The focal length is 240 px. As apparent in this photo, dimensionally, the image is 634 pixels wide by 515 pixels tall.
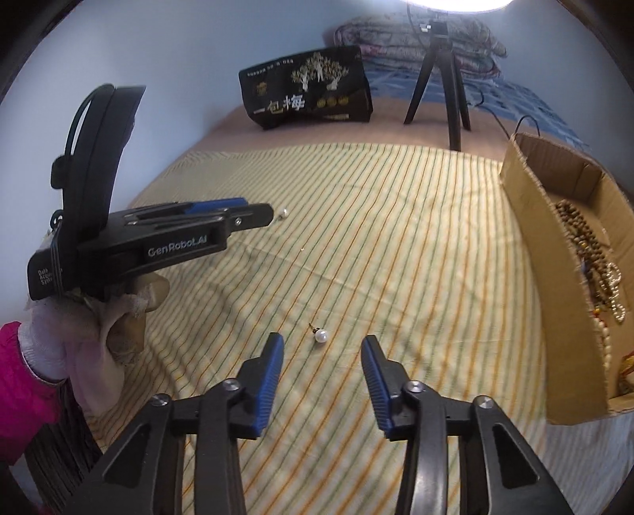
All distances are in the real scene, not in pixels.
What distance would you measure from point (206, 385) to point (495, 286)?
0.737ft

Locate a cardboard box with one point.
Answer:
(527, 222)

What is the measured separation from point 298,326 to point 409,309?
7.6cm

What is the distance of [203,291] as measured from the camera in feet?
0.670

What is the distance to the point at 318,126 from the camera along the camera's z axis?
14.46 inches

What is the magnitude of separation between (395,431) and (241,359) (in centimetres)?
12.6

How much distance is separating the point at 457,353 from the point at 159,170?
62.0 centimetres

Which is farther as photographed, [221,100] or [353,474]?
[221,100]

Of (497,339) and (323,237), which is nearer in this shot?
(497,339)

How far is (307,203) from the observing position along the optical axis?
0.786ft

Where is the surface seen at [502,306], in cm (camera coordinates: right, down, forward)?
(13.1, 2.2, 13.7)

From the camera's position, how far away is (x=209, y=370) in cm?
16.0

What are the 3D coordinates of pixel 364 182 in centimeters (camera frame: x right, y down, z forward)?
(4.9, -9.8, 24.1)

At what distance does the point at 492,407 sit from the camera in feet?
0.194

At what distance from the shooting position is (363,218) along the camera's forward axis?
0.690 ft

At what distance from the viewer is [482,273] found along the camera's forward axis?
0.154 m

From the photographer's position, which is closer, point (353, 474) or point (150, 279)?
point (353, 474)

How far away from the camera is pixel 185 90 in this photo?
0.393 metres
